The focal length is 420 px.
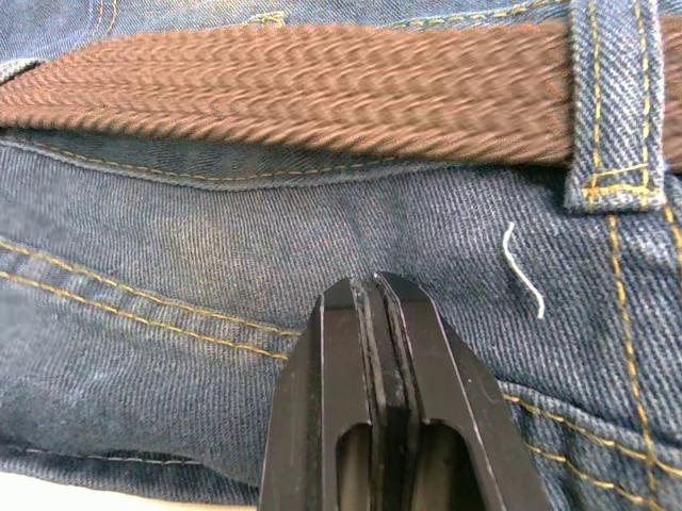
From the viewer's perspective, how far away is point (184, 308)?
10.5 centimetres

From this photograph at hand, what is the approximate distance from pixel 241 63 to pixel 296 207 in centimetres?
4.1

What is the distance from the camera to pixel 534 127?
84 millimetres

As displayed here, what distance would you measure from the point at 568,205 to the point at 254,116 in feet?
0.244

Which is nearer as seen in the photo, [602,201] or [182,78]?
[602,201]

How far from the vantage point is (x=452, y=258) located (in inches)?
3.62

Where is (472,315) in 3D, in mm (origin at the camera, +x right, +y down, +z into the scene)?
(28, 14, 85)

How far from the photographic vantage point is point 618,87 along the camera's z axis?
78 mm

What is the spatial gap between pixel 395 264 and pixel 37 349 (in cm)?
9.5

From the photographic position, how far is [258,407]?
9.4 centimetres

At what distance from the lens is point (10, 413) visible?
102 millimetres

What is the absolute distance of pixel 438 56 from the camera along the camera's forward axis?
0.093m

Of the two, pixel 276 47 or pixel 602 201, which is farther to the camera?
pixel 276 47

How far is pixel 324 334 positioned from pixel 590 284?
0.053 meters

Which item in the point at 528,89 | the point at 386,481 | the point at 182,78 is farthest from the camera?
the point at 182,78

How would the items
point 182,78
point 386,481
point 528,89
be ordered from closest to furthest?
1. point 386,481
2. point 528,89
3. point 182,78

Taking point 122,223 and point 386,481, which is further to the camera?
point 122,223

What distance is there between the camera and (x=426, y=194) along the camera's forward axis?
0.097m

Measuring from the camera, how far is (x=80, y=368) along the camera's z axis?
0.102 meters

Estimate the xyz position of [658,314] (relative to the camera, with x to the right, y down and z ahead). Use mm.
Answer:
(57, 12, 72)

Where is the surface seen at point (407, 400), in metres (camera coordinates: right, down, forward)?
(0.010, 0.022, 0.061)

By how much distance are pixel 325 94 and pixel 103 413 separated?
0.305 feet

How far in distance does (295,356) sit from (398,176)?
0.052 meters
